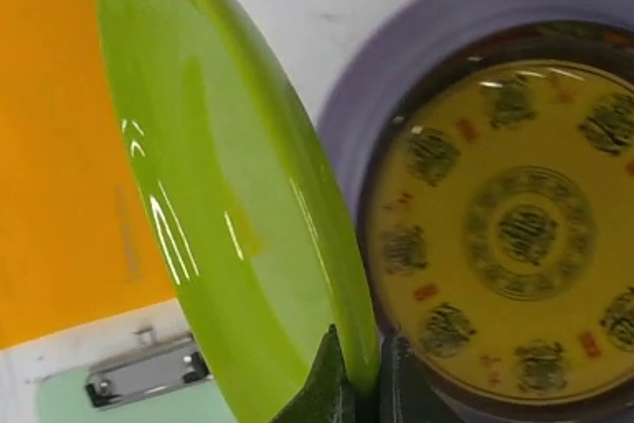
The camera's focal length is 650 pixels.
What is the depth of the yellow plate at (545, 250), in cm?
25.7
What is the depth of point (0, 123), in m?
0.45
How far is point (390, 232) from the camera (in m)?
0.29
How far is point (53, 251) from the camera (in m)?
0.42
